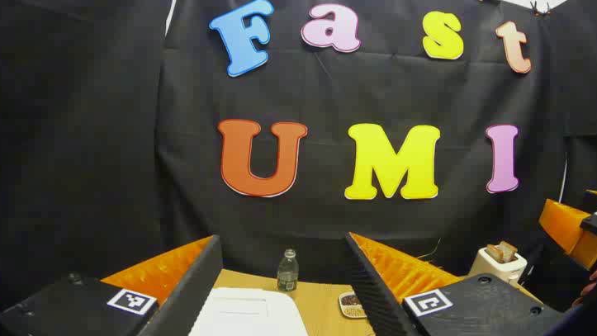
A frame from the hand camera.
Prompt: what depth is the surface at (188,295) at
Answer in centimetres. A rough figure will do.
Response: Looks like 9 centimetres.

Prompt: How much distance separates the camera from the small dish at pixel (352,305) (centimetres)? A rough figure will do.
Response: I'd say 66 centimetres.

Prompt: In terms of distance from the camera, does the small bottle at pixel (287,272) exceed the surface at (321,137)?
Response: no

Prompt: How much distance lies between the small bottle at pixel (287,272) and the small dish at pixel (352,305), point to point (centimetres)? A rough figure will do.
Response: I get 23 centimetres.

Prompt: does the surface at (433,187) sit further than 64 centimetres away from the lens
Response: yes

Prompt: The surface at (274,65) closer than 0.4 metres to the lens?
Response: no

